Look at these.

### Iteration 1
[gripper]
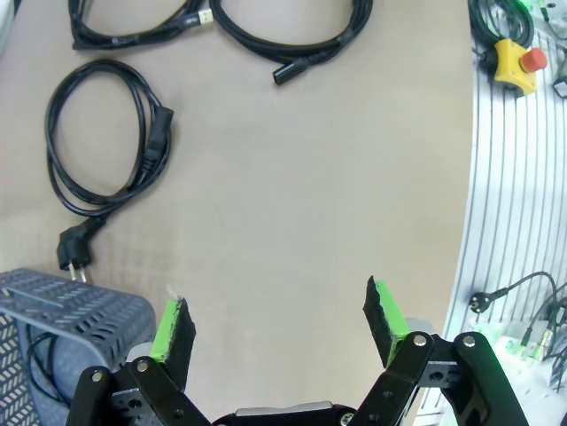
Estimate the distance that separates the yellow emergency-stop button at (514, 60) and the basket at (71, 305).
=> about 667 millimetres

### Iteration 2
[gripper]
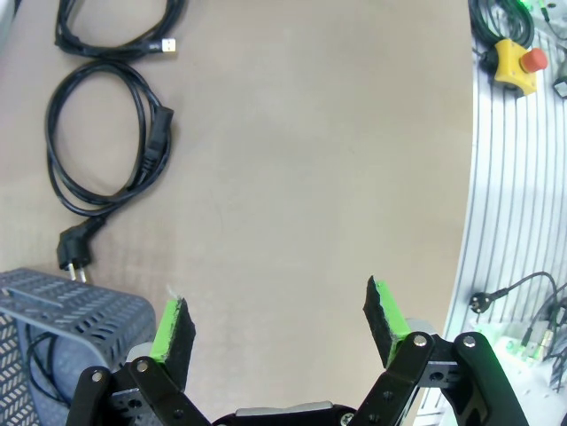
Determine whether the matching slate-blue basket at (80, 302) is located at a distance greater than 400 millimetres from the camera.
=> no
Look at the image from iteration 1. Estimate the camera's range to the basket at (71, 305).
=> about 227 millimetres
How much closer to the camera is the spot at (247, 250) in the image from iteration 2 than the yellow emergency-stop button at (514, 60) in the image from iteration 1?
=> 84 millimetres
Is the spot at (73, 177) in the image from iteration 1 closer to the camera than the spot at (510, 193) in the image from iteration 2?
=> yes
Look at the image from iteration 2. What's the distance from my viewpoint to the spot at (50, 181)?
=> about 285 millimetres
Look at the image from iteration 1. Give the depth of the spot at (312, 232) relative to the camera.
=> about 300 millimetres
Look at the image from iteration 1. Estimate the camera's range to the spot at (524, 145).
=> about 450 millimetres
